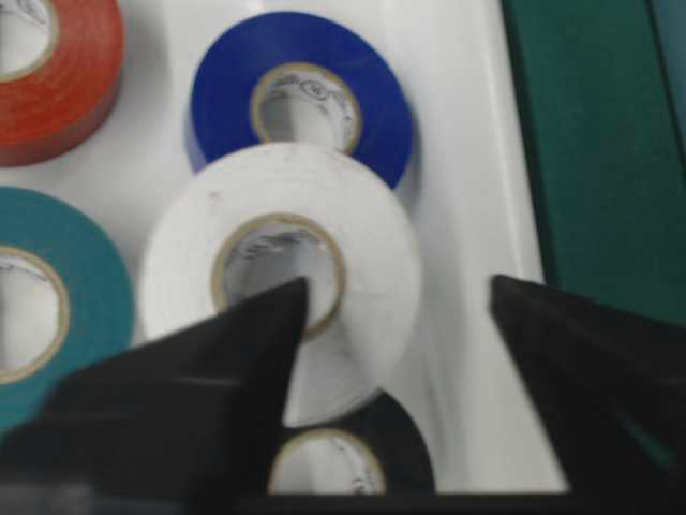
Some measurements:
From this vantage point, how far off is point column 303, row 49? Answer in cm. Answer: approximately 23.5 centimetres
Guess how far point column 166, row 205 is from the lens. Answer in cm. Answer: approximately 22.7 centimetres
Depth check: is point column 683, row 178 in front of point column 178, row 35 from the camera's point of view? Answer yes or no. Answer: no
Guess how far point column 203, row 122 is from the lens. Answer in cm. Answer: approximately 21.8 centimetres
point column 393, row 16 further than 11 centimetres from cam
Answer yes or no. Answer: yes
